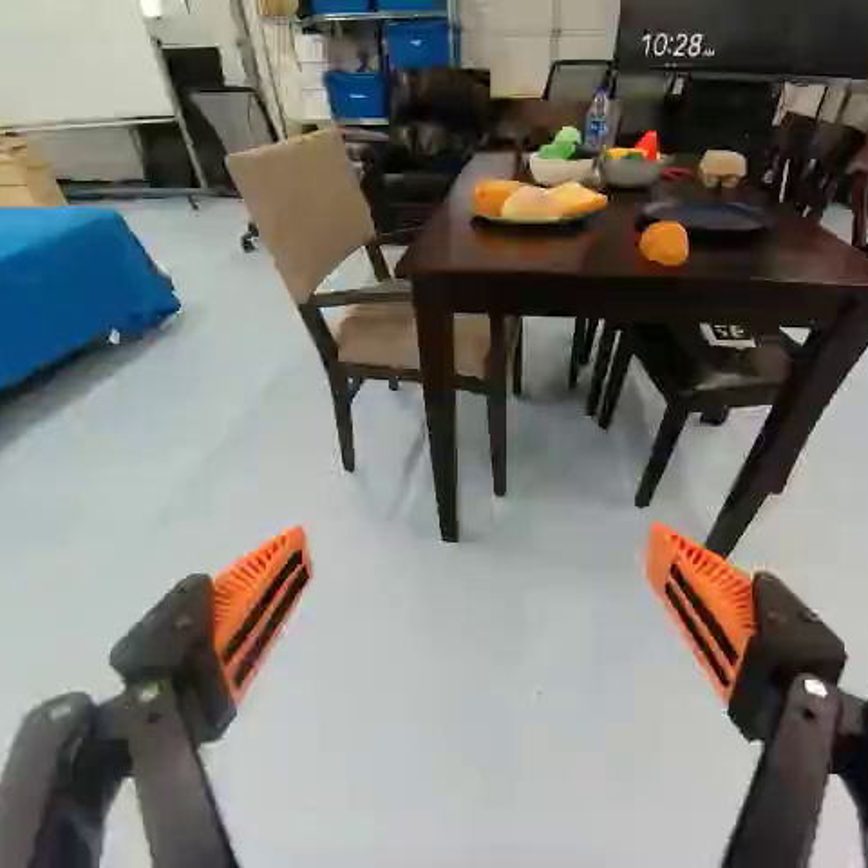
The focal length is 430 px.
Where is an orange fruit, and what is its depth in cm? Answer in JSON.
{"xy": [664, 241], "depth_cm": 66.5}
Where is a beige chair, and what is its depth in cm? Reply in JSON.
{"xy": [302, 214], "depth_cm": 90.7}
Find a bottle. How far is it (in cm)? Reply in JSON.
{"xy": [595, 123], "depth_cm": 104.3}
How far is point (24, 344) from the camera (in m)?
1.556
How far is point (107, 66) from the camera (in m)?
3.390
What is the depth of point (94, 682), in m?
0.901
